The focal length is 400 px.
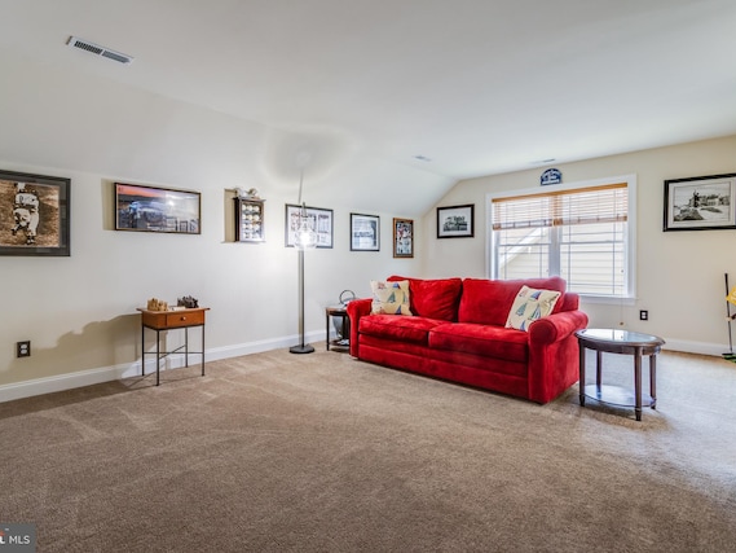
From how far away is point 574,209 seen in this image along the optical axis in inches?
229

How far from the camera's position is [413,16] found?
7.63 ft

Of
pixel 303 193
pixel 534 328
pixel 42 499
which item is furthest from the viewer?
pixel 303 193

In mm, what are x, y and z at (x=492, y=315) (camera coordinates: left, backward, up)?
(-1269, -4095, -398)

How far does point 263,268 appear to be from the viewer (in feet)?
16.5

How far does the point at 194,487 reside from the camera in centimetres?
200

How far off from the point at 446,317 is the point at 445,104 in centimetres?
219

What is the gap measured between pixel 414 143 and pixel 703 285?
3.86 m

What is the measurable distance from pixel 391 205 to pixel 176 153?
3.54 meters

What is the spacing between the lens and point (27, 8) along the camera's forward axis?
217 cm

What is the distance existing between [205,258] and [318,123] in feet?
6.40

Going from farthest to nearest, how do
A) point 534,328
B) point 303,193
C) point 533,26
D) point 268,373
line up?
point 303,193, point 268,373, point 534,328, point 533,26

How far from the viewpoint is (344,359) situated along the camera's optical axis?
464 cm

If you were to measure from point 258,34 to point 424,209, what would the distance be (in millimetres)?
5062

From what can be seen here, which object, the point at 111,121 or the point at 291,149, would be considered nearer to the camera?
the point at 111,121

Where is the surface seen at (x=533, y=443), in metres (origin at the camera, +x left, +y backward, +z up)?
(-1.04, -2.53, -1.05)

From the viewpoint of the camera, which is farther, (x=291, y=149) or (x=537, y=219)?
(x=537, y=219)

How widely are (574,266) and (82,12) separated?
6017 millimetres

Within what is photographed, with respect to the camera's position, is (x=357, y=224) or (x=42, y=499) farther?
(x=357, y=224)

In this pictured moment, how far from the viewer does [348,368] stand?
4.27m

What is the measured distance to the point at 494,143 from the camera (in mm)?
4839

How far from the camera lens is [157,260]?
407 centimetres

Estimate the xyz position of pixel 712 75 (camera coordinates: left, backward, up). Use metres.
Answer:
(-2.70, -3.17, 1.57)
